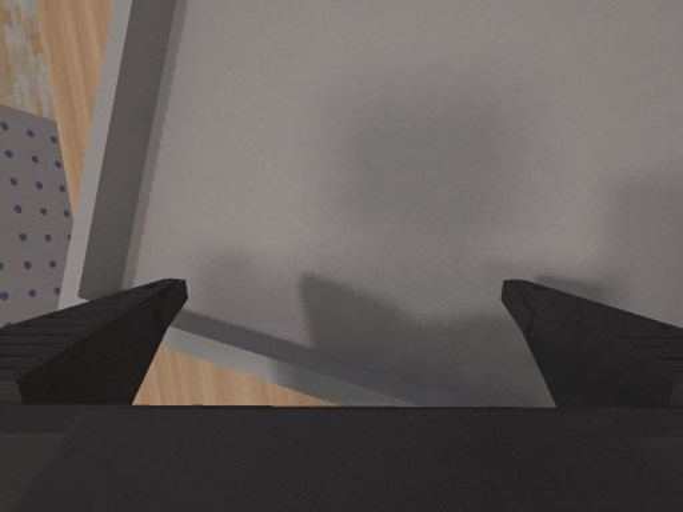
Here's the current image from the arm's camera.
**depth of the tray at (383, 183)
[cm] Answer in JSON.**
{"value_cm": 15.3}

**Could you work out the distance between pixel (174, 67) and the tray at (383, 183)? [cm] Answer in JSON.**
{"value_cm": 9.4}

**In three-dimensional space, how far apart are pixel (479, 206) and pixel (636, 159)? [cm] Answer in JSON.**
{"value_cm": 4.7}

